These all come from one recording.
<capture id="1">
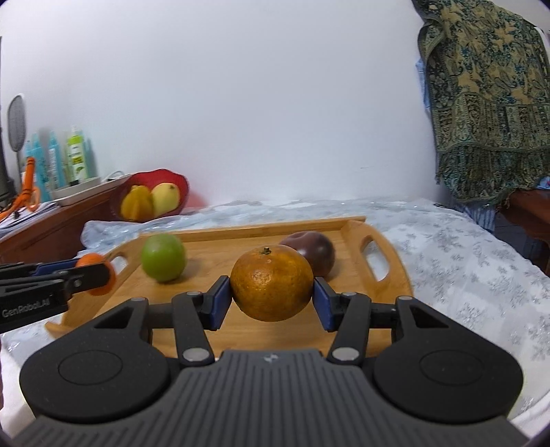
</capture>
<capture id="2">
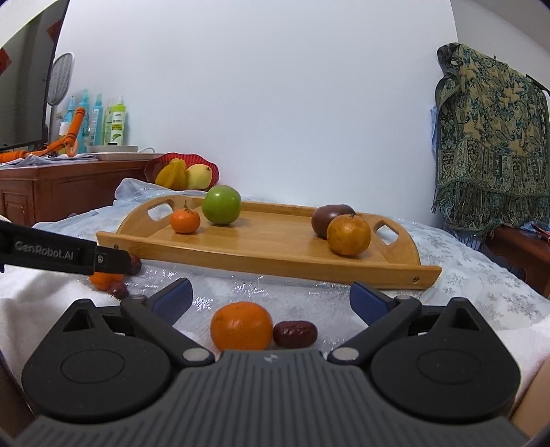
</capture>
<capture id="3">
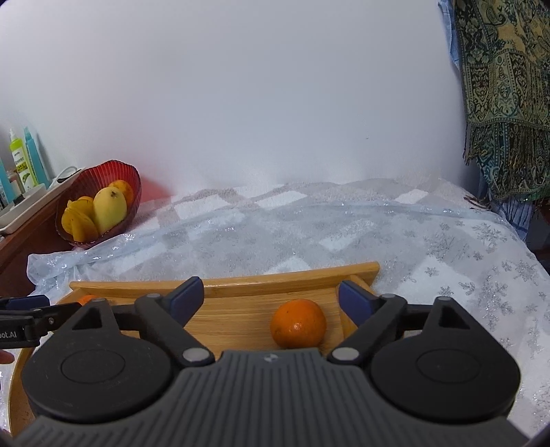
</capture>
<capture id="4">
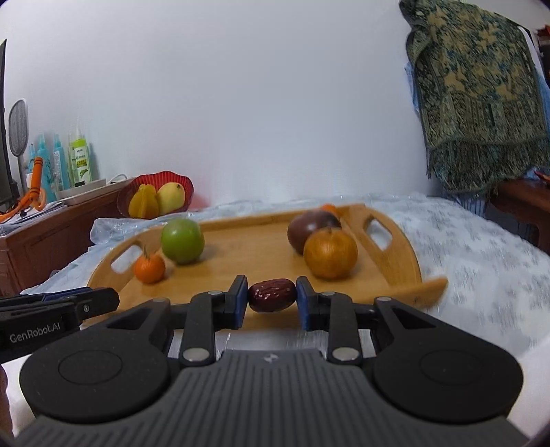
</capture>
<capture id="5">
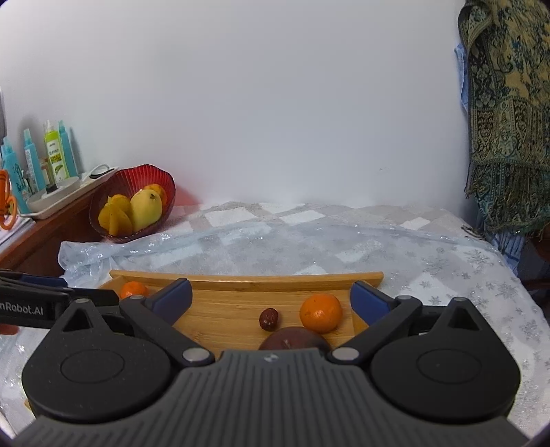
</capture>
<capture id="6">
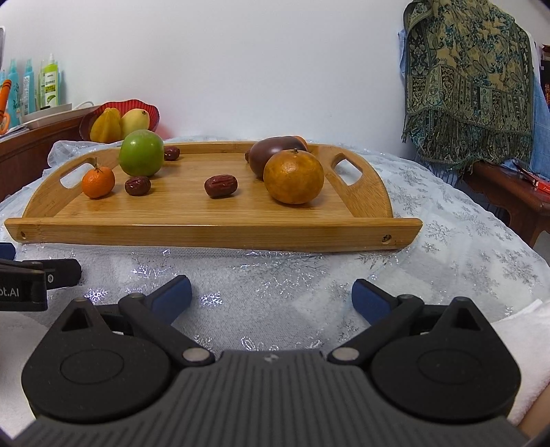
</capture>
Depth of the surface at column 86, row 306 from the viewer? about 6.8 centimetres
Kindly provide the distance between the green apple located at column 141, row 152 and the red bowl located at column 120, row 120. about 34.5 centimetres
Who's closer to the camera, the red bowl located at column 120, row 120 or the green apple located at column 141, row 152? the green apple
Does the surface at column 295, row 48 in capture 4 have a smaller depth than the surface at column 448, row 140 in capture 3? no
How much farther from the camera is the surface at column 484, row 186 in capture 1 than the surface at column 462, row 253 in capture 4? 23.4 centimetres
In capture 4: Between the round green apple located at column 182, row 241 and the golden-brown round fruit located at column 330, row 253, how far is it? about 17.8 centimetres
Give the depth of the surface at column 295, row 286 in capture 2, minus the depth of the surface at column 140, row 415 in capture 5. 20.5 centimetres
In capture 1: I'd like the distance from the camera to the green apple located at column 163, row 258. about 27.4 centimetres
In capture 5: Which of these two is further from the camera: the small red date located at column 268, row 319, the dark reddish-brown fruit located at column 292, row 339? the small red date
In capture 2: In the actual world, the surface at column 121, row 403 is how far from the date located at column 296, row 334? about 13.8 centimetres
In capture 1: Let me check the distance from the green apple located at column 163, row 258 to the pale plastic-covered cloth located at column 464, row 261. about 37.9 centimetres
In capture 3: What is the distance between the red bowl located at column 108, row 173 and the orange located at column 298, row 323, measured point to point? about 55.0 centimetres
